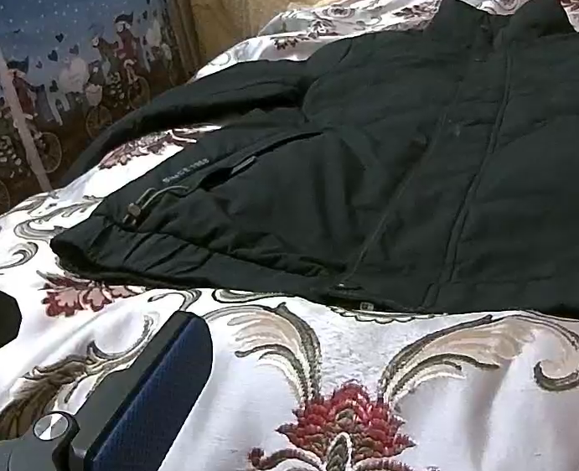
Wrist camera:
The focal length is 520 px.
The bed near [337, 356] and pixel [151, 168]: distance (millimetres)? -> About 384 mm, straight-line.
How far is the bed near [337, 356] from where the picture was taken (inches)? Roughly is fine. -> Looks like 8 in.
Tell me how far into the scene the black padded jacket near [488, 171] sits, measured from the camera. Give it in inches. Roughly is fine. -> The camera is 15 in from the black padded jacket near [488, 171].
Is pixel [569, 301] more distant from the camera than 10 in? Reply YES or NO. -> NO
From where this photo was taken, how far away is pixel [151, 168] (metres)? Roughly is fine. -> Looks like 0.52 m.
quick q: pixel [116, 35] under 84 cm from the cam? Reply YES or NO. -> NO
